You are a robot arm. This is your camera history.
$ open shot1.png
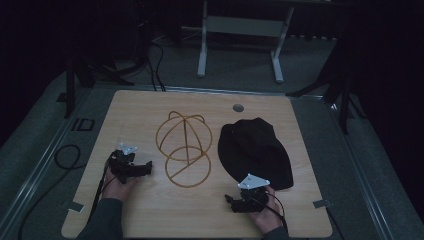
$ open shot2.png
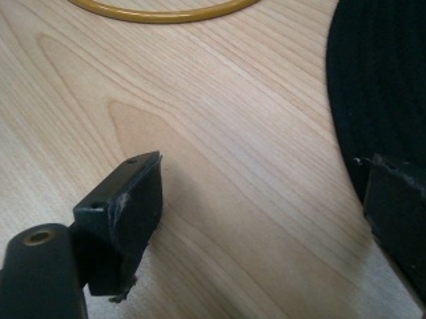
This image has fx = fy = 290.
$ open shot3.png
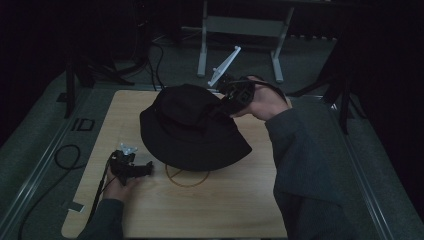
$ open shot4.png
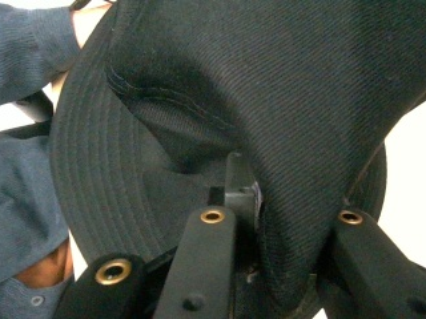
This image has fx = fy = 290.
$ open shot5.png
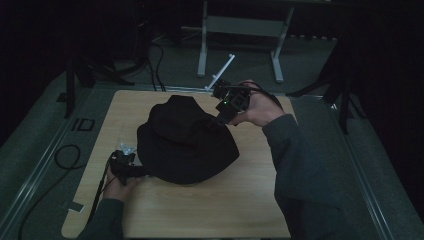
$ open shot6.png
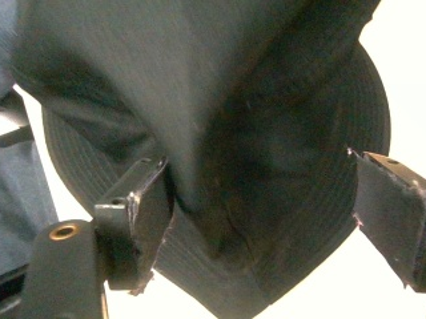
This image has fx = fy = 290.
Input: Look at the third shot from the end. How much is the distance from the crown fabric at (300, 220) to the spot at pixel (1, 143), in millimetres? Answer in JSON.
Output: {"result_mm": 537}
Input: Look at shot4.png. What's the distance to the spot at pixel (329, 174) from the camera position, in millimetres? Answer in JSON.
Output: {"result_mm": 66}
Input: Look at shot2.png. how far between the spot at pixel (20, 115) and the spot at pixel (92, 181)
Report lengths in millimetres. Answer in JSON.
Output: {"result_mm": 48}
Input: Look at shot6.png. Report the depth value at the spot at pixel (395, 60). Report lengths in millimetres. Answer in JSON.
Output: {"result_mm": 358}
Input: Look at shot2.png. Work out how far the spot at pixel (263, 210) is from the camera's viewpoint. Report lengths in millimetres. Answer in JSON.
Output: {"result_mm": 106}
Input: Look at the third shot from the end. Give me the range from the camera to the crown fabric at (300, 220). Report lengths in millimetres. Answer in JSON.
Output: {"result_mm": 67}
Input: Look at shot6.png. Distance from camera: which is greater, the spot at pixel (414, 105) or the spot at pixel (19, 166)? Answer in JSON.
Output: {"result": "spot at pixel (19, 166)"}
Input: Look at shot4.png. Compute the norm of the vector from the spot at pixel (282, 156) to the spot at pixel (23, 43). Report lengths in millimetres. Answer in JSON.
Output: {"result_mm": 420}
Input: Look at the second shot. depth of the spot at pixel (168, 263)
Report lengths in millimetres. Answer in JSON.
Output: {"result_mm": 99}
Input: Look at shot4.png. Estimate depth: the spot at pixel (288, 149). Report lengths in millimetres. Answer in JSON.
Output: {"result_mm": 67}
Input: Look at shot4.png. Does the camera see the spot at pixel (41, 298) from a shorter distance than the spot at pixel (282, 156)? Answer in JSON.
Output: {"result": false}
